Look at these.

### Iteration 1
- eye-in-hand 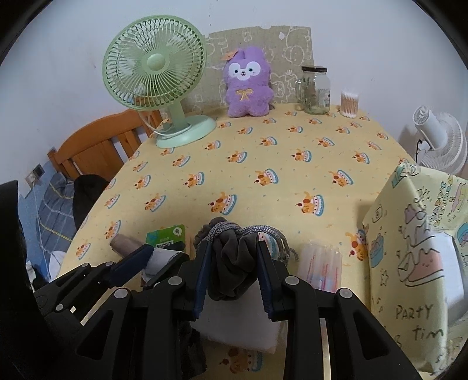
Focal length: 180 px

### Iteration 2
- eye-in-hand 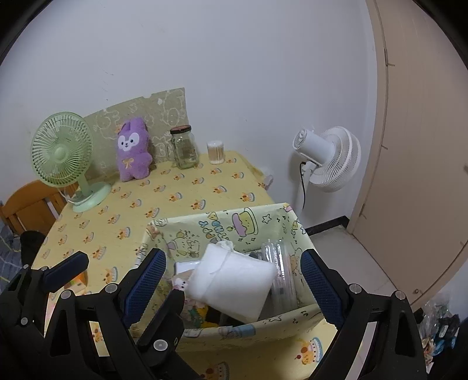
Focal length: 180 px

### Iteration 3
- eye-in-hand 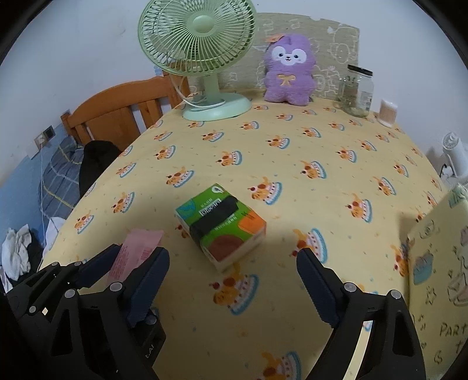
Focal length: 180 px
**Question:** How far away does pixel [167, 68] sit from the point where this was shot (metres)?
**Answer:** Around 0.247 m.

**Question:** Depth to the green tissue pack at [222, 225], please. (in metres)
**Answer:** Around 0.152 m.

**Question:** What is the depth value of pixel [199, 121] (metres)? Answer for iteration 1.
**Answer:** Around 0.448 m.

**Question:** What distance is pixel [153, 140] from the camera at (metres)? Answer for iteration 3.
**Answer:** Around 0.332 m.

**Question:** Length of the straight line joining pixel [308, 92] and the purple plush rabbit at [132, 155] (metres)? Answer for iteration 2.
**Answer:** Around 0.759 m.

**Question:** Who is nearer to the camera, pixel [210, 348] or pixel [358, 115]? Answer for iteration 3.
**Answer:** Pixel [210, 348].

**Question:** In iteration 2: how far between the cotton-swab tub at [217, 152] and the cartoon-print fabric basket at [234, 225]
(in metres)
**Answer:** Around 0.401 m.

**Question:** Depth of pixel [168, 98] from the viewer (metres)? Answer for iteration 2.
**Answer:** Around 0.549 m.

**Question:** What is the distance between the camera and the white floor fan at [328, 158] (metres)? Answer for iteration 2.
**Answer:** Around 0.619 m.

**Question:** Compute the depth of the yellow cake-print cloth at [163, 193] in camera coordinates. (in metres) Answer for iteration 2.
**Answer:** Around 0.479 m.

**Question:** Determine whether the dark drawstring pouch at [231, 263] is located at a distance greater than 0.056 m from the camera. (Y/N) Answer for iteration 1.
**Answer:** Y.

